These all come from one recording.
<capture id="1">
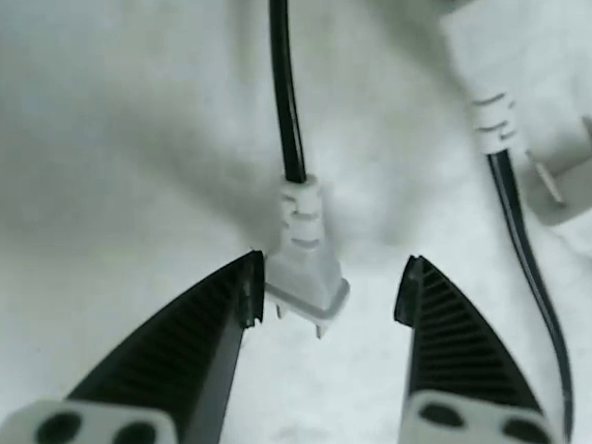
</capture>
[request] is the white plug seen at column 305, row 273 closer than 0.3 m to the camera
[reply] yes
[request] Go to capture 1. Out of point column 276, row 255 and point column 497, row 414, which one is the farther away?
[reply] point column 276, row 255
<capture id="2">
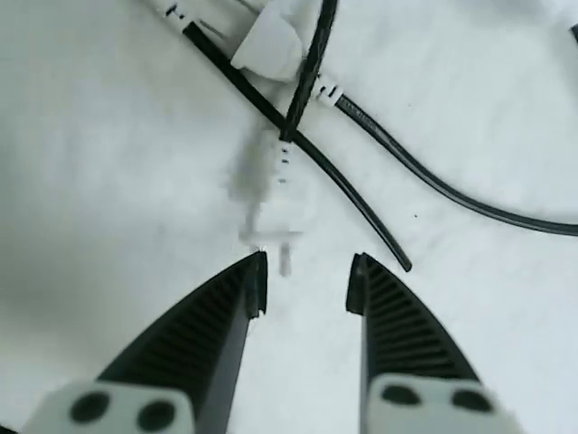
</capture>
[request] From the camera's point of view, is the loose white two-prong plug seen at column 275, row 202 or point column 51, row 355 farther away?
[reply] point column 51, row 355
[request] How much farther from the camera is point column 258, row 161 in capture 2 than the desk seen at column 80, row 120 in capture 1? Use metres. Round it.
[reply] 0.05 m
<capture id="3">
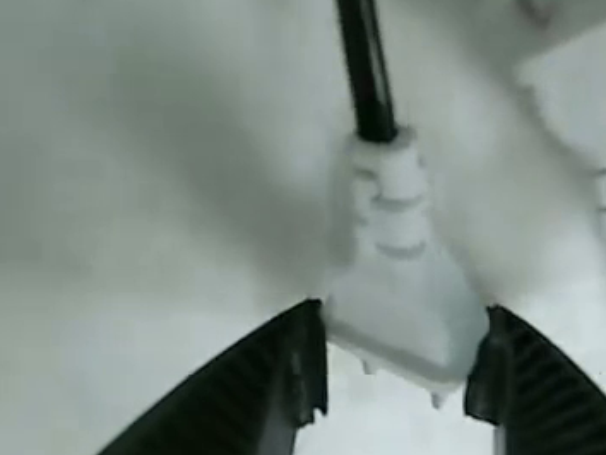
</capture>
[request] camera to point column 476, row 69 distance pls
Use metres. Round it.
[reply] ~0.10 m
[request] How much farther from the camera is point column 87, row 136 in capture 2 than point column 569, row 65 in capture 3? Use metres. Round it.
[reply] 0.06 m
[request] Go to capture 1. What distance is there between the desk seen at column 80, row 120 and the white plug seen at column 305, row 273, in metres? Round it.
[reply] ~0.07 m
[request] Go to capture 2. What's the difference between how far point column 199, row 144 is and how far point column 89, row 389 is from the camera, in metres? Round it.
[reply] ~0.08 m
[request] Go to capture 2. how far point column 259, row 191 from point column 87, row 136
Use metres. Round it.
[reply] ~0.07 m
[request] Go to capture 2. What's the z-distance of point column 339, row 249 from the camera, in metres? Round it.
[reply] ~0.17 m
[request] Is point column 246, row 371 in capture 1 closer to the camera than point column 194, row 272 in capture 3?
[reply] no
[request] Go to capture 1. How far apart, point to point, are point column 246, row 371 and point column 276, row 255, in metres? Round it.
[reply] ~0.05 m
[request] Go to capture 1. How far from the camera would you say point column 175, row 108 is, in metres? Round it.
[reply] ~0.11 m
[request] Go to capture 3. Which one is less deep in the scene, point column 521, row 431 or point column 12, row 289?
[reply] point column 521, row 431
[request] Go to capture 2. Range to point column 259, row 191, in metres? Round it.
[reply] ~0.16 m
